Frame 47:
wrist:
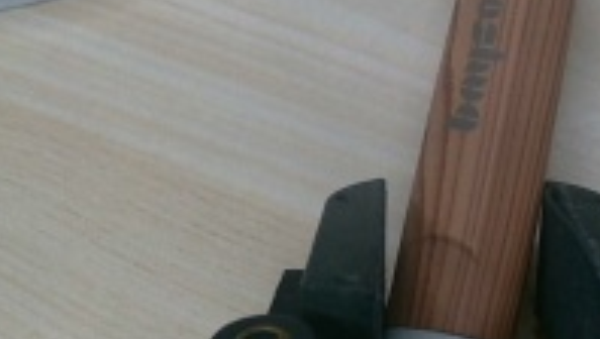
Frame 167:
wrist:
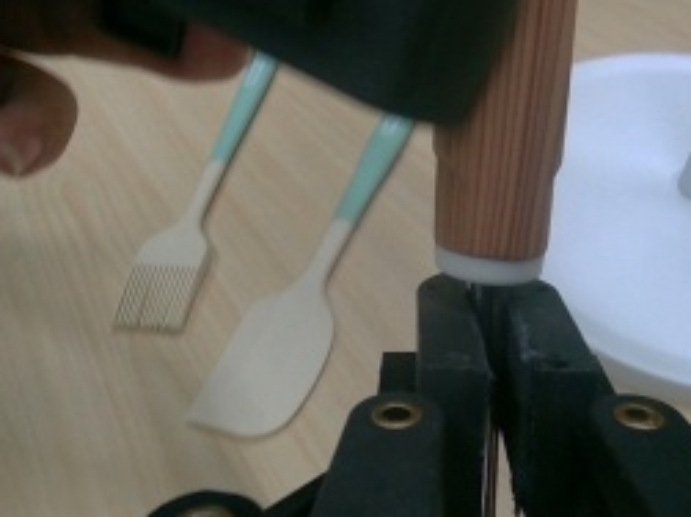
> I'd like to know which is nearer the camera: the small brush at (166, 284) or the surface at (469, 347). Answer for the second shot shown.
Pretty sure it's the surface at (469, 347).
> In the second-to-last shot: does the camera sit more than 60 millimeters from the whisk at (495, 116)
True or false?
true
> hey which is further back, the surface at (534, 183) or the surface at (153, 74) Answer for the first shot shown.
The surface at (153, 74), it's more distant.
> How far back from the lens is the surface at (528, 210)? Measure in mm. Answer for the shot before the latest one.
I'd estimate 85 millimeters.
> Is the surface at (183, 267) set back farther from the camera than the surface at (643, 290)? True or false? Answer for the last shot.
true
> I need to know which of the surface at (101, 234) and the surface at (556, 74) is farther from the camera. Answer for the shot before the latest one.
The farther one is the surface at (101, 234).
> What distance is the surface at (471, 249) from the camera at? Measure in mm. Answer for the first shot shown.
Its depth is about 82 millimeters.
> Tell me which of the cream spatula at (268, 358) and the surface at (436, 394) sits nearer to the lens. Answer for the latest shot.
Pretty sure it's the surface at (436, 394).
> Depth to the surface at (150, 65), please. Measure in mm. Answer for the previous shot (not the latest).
About 149 millimeters from the camera.
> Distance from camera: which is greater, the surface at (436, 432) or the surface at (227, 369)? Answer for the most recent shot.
The surface at (227, 369).
